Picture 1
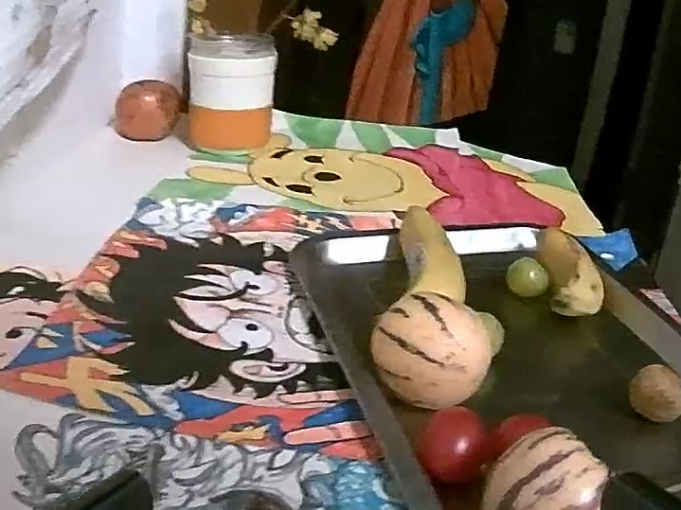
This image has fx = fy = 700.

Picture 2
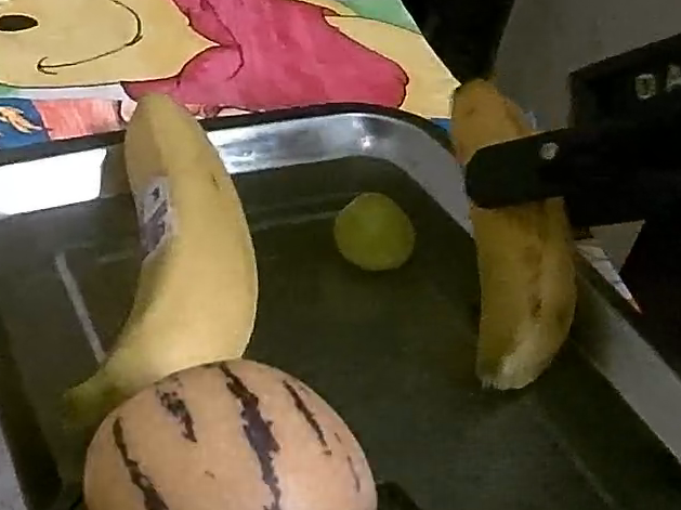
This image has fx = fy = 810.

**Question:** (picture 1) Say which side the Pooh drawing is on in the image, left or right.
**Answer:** right

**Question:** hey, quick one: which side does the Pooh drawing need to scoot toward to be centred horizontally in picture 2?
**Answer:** right

